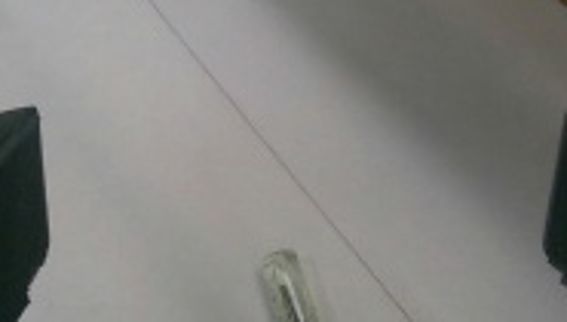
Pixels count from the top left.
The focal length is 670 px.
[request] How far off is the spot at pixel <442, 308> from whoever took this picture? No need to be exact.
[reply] 18 centimetres
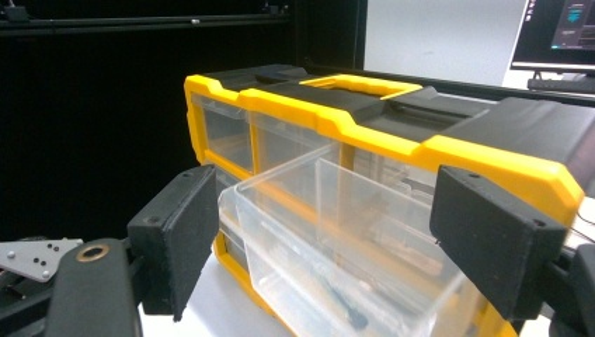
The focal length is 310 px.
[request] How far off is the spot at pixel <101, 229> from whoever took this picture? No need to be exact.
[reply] 117 centimetres
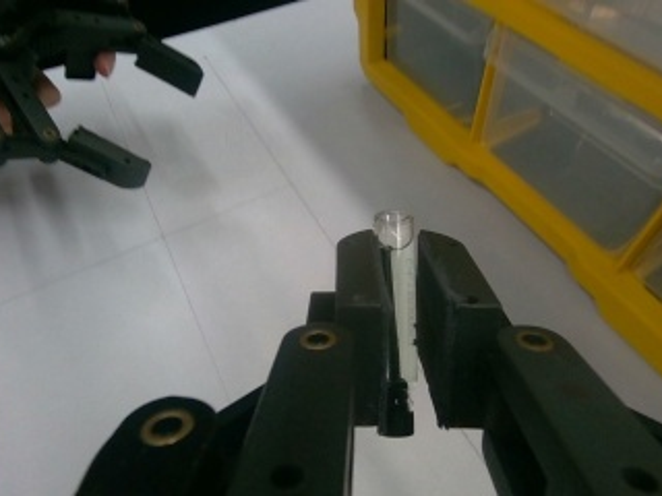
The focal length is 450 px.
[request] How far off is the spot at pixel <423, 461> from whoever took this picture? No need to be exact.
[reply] 21 centimetres
